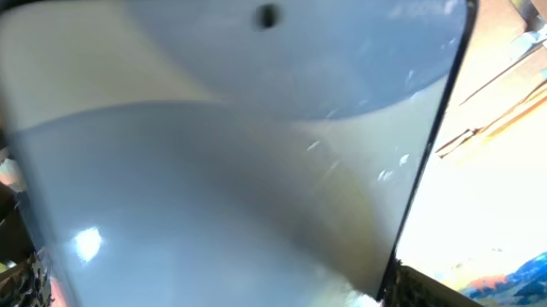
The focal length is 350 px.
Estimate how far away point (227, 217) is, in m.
0.084
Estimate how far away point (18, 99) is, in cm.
6.4
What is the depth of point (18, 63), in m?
0.062
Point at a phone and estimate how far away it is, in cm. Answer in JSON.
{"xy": [220, 100], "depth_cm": 7.1}
